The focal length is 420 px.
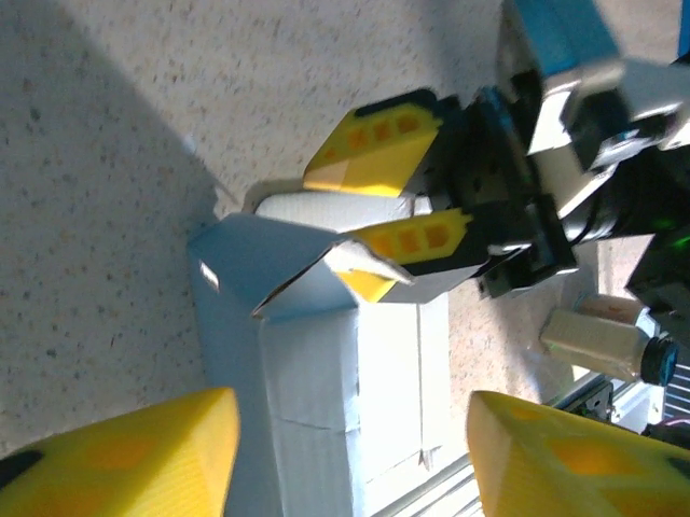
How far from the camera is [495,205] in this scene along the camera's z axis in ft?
0.568

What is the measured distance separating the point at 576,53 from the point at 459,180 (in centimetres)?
9.4

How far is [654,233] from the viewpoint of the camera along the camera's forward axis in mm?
223

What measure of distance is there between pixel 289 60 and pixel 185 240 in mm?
117

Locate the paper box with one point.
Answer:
(323, 366)

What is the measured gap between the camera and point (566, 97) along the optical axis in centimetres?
12.3

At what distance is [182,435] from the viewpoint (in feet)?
0.223

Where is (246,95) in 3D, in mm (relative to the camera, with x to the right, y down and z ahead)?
(-53, -88, 227)

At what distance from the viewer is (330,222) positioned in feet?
0.878

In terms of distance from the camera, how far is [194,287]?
0.707 feet

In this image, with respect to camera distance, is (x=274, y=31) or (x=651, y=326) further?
(x=651, y=326)

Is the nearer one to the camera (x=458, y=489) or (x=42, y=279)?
(x=42, y=279)

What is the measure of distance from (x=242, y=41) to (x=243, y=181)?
74 mm

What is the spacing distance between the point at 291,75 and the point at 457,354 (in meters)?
0.256

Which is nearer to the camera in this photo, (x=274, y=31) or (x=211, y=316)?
(x=211, y=316)

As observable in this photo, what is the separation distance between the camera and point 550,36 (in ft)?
0.401

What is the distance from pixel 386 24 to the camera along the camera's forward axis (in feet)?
0.898

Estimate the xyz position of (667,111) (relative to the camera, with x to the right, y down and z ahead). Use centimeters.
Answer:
(9.3, -4.2, 12.0)
